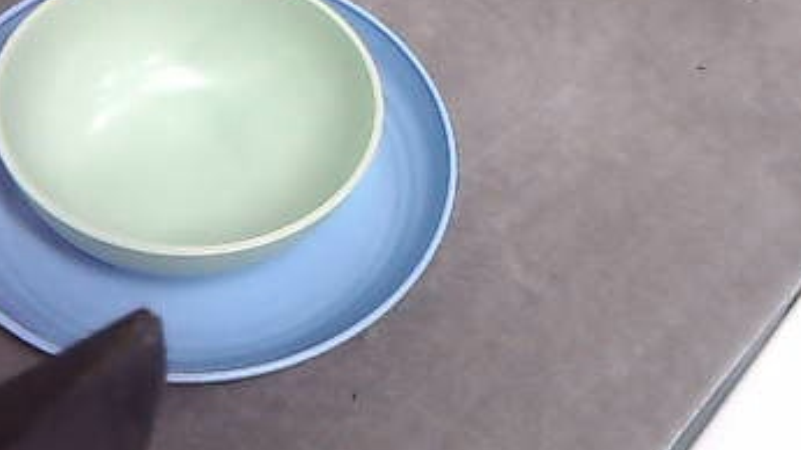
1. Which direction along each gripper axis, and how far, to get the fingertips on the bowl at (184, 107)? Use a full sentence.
The hand-frame displacement from the fingertips to the bowl at (184, 107) is 158 mm left, 96 mm down and 309 mm forward.
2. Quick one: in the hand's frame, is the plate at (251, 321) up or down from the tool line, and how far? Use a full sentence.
The gripper's vertical error to the plate at (251, 321), expressed in its own frame, is 156 mm down.
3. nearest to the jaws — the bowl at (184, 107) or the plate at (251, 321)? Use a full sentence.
If you compare the bowl and the plate, the one nearest the gripper jaws is the plate.
